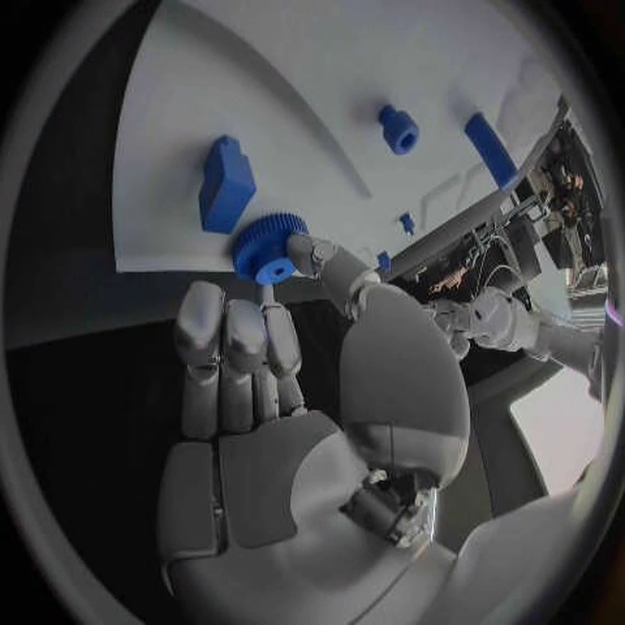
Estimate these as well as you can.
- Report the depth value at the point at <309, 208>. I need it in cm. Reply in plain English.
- The camera is 11.6 cm from the point at <309, 208>.
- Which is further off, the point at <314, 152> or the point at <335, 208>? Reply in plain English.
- The point at <335, 208> is more distant.
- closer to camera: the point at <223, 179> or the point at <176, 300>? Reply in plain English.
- Looks like the point at <223, 179>.
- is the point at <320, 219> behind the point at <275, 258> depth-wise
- Yes
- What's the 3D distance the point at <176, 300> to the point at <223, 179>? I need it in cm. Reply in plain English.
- That's roughly 14.3 cm.
